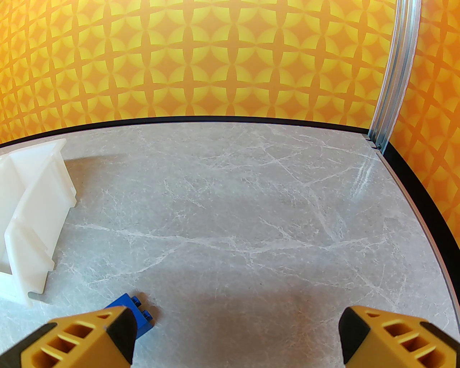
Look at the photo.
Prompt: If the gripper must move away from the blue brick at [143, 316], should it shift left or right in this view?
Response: right

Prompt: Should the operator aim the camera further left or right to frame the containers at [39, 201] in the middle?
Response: left

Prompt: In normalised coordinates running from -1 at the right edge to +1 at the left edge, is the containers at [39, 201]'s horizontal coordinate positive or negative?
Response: positive

